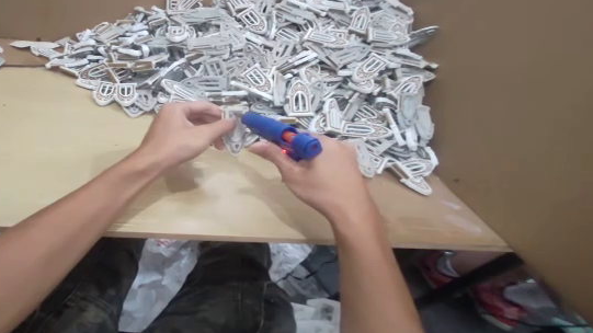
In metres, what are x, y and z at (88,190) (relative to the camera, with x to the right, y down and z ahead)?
(-0.179, 0.029, 0.272)

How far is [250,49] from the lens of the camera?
580 mm

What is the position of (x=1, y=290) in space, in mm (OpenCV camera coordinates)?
(-202, 117, 208)

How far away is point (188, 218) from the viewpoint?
0.365m

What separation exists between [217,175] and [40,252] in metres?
0.242

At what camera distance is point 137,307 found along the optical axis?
32.50 inches

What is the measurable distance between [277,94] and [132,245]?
0.371 meters

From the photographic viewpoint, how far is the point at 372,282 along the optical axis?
1.085 feet

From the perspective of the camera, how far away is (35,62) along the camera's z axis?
1.720ft

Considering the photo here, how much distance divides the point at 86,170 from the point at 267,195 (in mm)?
225

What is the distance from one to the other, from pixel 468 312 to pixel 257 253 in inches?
41.74

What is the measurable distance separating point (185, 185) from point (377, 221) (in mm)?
212

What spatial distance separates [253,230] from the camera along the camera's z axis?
387 millimetres

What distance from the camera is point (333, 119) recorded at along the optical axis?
577mm

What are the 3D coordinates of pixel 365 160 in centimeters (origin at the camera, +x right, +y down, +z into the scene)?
(9.6, -1.2, 56.2)

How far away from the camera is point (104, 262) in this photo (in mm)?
415

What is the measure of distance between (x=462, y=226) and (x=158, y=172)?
41.0 centimetres

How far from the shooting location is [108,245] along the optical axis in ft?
1.427
